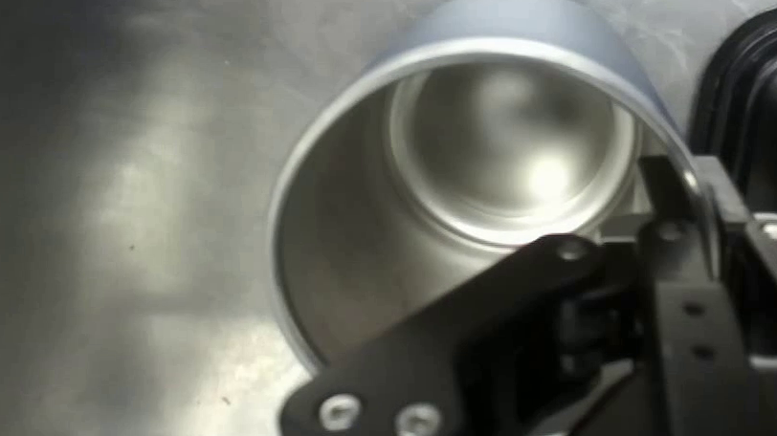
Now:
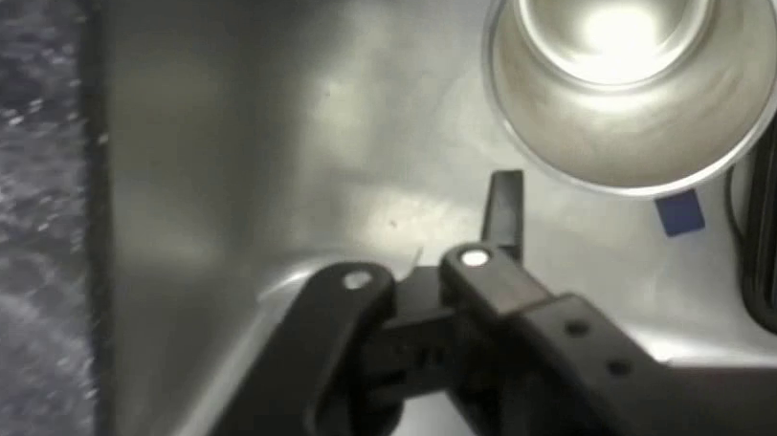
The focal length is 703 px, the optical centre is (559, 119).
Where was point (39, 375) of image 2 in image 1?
out of view
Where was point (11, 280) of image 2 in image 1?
out of view
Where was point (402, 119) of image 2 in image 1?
[233, 272]
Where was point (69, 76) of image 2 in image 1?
out of view
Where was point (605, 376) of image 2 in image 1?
on the gripper
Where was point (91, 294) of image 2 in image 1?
out of view
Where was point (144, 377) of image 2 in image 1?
out of view
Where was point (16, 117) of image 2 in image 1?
out of view
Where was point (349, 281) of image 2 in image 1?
on the gripper
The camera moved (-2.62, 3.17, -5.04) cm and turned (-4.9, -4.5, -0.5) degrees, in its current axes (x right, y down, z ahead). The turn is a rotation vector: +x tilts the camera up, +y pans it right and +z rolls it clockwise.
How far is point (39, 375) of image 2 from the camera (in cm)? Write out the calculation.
Same point in image 1: out of view, so can't triangulate
Depth by eye ≈ 22.0 cm
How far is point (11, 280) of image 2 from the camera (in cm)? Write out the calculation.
Same point in image 1: out of view, so can't triangulate
Depth by eye ≈ 20.7 cm
